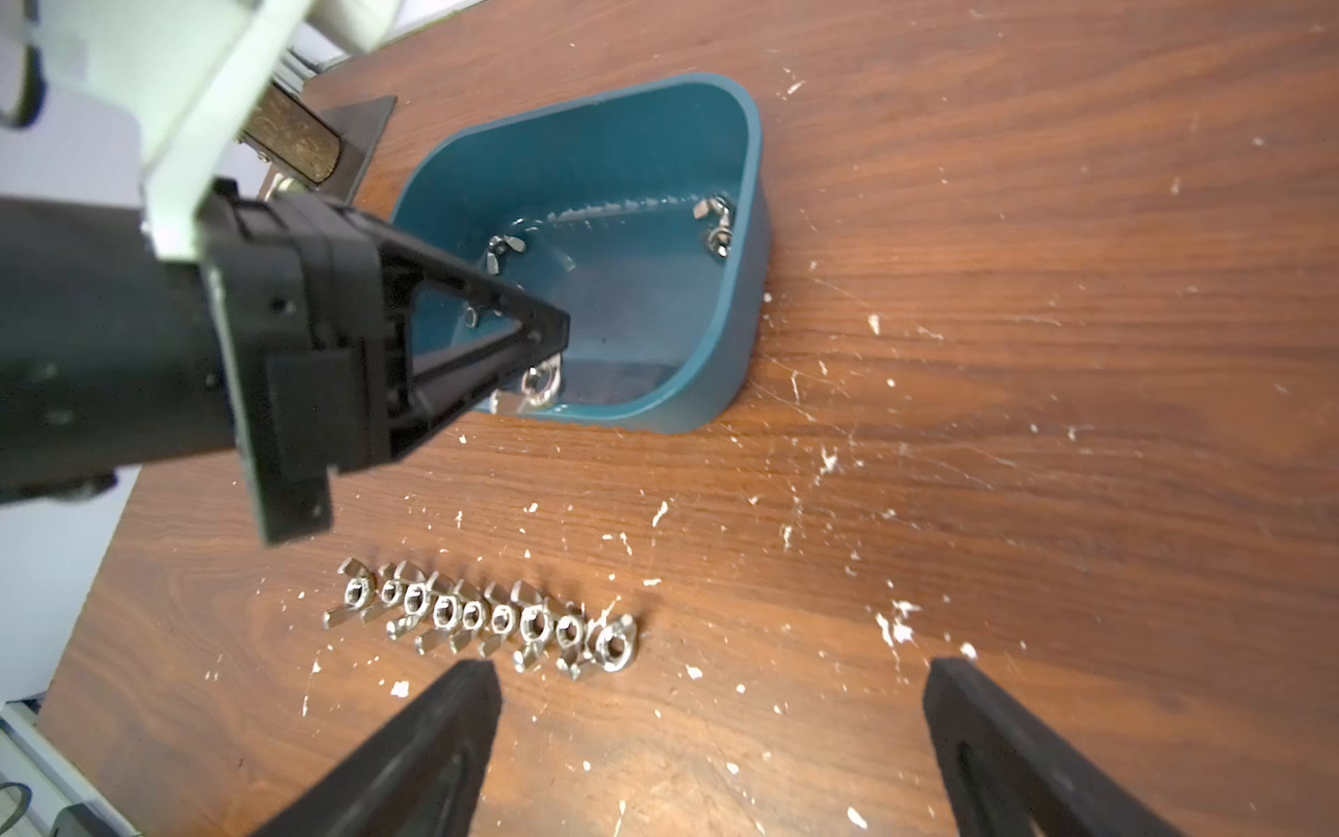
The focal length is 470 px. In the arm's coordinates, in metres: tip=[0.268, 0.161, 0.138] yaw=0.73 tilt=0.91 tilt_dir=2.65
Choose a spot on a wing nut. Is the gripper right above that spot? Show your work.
Wing nut: pixel (540, 383)
Spot straight below the gripper: (809, 653)
Offset right in the image ≈ -0.092 m
Offset up in the image ≈ 0.100 m
Image right, in the arm's axes = (cos(yaw), sin(yaw)) = (cos(0.73), sin(0.73)) = (0.745, 0.667)
Image up, in the arm's axes = (-sin(yaw), cos(yaw)) = (-0.667, 0.745)
Move = offset right · image right + offset up · image up = -0.092 · (0.745, 0.667) + 0.100 · (-0.667, 0.745) = (-0.135, 0.013) m
New position = tip + move = (0.268, 0.161) + (-0.135, 0.013) = (0.133, 0.174) m
Distance to move = √((-0.135)² + 0.013²) = 0.136 m
Lined up (within 0.02 m)? 0.136 ≥ 0.02, so no
